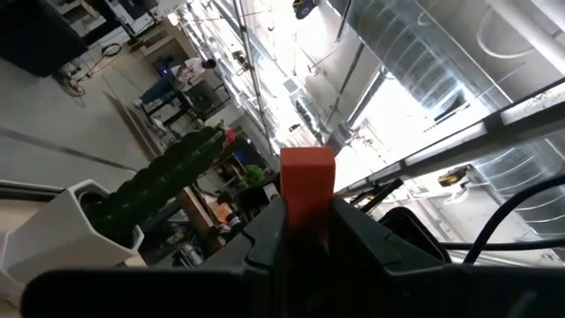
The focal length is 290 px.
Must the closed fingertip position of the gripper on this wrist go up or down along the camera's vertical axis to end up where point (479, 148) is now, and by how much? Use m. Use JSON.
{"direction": "up", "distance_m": 0.093}

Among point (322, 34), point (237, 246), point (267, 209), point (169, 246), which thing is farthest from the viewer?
point (322, 34)

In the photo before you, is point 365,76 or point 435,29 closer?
point 435,29

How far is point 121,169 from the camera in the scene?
11.035 ft

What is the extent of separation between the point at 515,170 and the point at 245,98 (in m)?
4.58

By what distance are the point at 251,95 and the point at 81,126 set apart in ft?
10.21

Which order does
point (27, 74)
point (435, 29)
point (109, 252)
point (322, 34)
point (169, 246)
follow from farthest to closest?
point (322, 34)
point (27, 74)
point (169, 246)
point (435, 29)
point (109, 252)

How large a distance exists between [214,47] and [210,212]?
4670 mm

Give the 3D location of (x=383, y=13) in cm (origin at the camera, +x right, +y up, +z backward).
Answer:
(76.0, 113.1, -217.5)

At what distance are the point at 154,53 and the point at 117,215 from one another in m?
6.21

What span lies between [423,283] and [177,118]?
6.03 meters

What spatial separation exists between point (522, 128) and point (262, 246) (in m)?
1.71

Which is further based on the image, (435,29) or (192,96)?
(192,96)

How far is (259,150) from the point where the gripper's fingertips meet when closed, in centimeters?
557.9

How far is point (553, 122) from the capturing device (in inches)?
47.19

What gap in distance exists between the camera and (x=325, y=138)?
5.52 metres

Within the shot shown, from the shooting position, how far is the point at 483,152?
1.69 m

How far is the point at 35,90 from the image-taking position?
2.77 metres

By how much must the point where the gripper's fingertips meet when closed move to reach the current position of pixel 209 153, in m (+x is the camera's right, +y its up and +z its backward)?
(-0.135, 0.033, -0.368)

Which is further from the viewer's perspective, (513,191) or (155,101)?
(155,101)

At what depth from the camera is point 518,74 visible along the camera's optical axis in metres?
1.70

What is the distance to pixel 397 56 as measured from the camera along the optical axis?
2.29 m

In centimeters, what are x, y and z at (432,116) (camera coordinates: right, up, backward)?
(123.8, 37.8, -238.3)

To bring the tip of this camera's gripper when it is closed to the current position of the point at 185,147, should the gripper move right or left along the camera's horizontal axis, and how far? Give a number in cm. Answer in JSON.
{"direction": "left", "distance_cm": 17.0}

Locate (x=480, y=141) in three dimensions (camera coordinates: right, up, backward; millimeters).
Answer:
(1129, 112, -1628)

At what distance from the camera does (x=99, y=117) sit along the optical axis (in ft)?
12.42

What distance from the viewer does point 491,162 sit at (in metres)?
2.10
